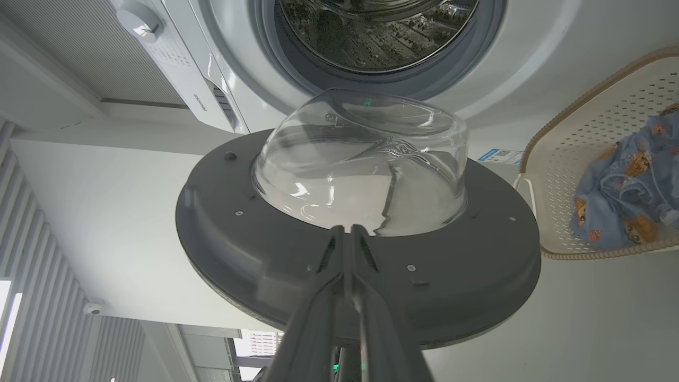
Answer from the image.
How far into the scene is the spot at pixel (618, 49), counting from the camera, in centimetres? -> 32.2 cm.
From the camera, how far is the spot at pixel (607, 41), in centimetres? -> 31.9 cm.
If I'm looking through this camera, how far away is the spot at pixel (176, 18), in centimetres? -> 35.1 cm.
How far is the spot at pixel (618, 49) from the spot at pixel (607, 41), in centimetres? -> 2.0 cm.
